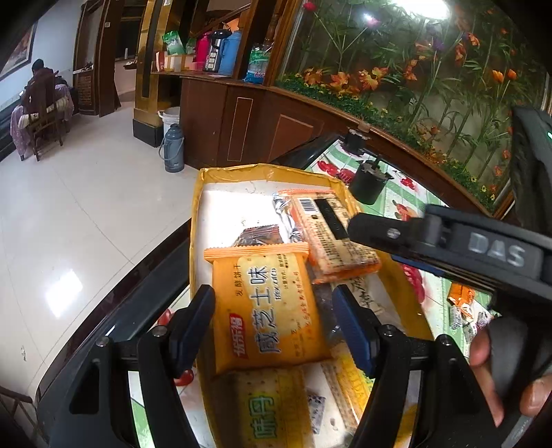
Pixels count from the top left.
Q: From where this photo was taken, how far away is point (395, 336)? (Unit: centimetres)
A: 6.8cm.
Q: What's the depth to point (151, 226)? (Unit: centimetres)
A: 111.0cm.
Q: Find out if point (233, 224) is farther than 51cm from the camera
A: No.
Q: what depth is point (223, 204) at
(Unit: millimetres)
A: 233mm.
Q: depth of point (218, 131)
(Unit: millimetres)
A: 1274mm.
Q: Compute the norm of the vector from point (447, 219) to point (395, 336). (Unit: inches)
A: 2.0in.
